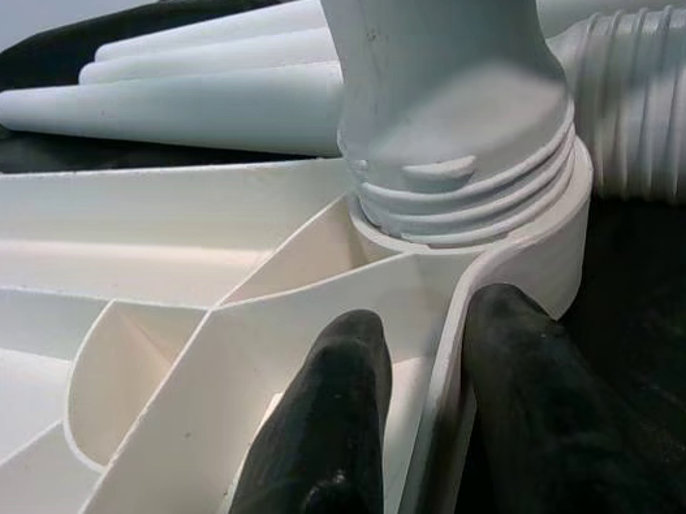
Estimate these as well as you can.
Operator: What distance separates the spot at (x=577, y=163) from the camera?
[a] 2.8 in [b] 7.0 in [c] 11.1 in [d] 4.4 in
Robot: [d] 4.4 in
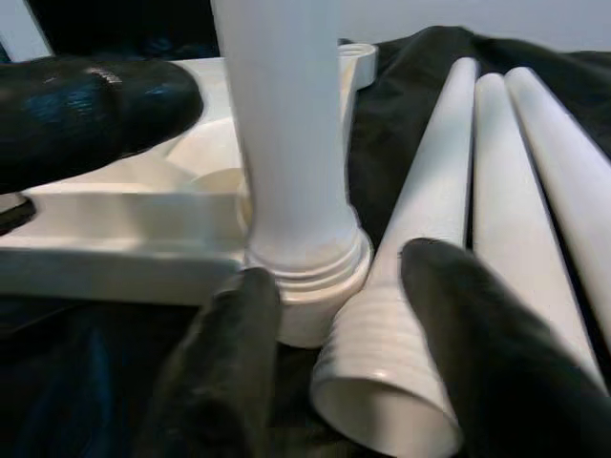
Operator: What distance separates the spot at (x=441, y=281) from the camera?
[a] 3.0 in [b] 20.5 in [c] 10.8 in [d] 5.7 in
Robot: [a] 3.0 in
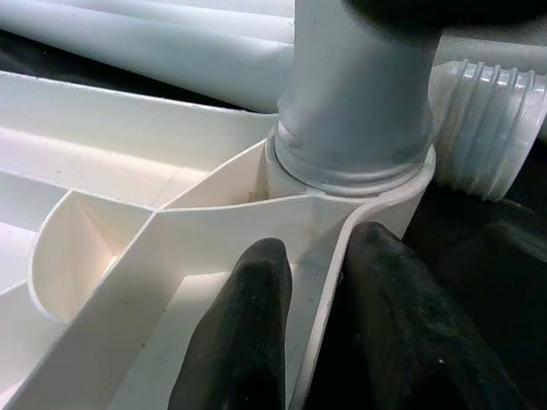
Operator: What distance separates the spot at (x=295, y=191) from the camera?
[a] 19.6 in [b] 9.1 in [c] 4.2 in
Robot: [c] 4.2 in
